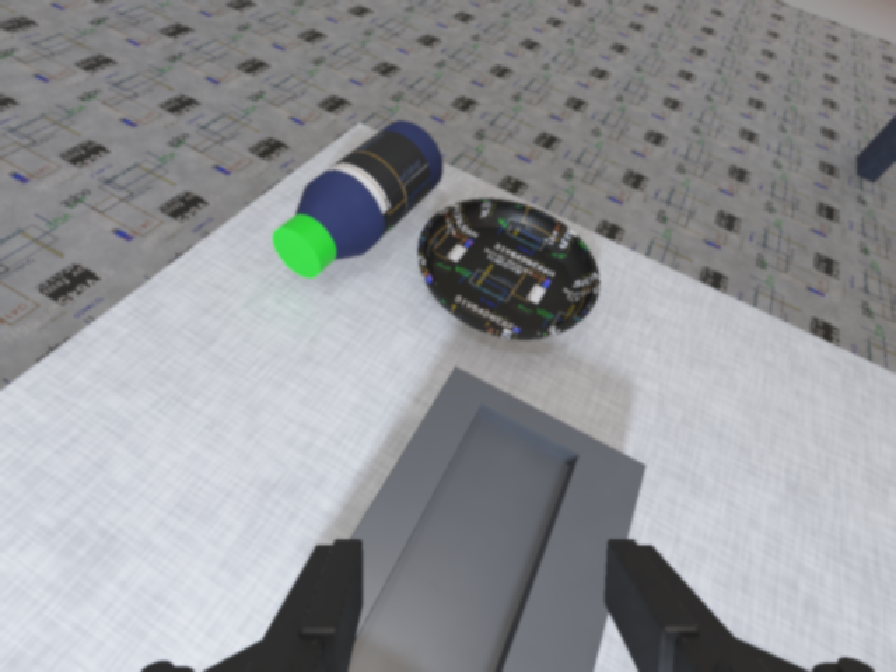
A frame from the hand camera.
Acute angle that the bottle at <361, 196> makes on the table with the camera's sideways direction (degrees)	61°
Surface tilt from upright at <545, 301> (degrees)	90°
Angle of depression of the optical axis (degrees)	52°
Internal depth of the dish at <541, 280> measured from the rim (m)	0.014m
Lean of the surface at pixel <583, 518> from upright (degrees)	90°
